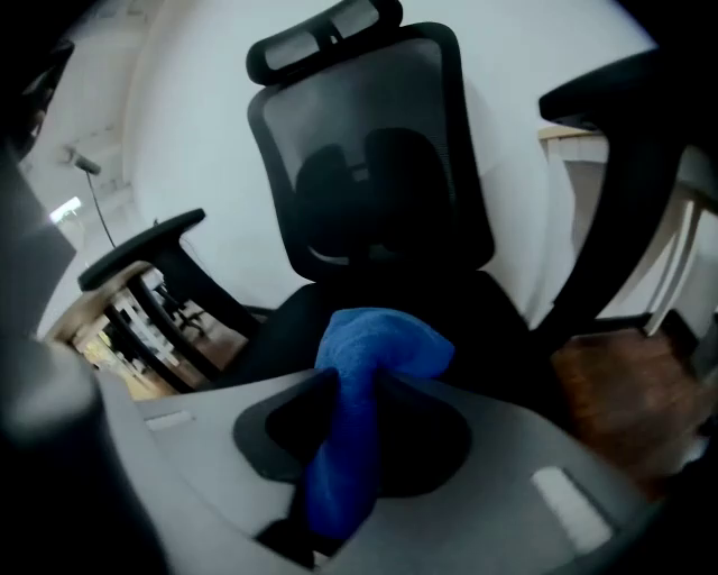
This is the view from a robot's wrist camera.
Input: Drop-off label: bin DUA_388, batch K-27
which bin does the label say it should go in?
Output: Bin DUA_388
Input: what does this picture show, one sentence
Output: A gripper holds a piece of blue cloth in front of a black mesh office chair in a white-walled room.
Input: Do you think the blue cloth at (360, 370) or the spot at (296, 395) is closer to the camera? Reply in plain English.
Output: From the camera's viewpoint, the closer of the blue cloth at (360, 370) and the spot at (296, 395) is the spot at (296, 395).
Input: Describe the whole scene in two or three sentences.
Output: A fisheye view from a gripper looks at a black mesh office chair against a white wall, with a crumpled blue cloth held between dark gripper fingers in front. The chair's armrests rise on either side, and there is reddish-brown flooring at the right. More of the room, with a wooden-topped surface and some clutter, shows at the left.
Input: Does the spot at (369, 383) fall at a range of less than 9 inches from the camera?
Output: yep
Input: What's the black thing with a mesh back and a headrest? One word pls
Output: Chair
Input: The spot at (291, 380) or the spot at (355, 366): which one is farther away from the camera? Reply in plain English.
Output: Out of the spot at (291, 380) and the spot at (355, 366), the one further from the camera is the spot at (355, 366).
